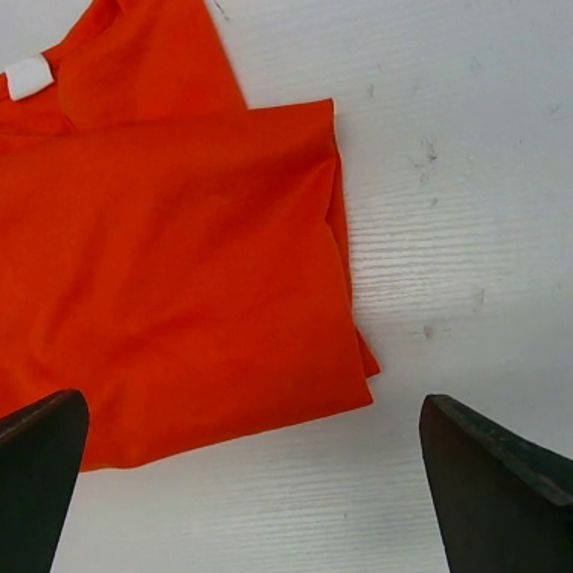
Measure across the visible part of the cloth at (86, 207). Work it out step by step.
Physical size ≈ 21.9 cm
Edge pixels: (46, 53), (152, 459)
Size in pixels = √((152 − 46)² + (459 − 53)²) = 420 px
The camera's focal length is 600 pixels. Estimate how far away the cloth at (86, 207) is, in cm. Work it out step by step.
Distance = focal length × physical size ÷ size in pixels = 600 × 21.9 ÷ 420 = 31.3 cm
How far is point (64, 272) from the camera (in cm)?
29.2
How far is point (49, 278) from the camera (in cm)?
29.3
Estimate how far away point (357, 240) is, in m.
0.30
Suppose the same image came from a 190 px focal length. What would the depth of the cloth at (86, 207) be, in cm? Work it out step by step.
Distance = focal length × physical size ÷ size in pixels = 190 × 21.9 ÷ 420 = 9.9 cm
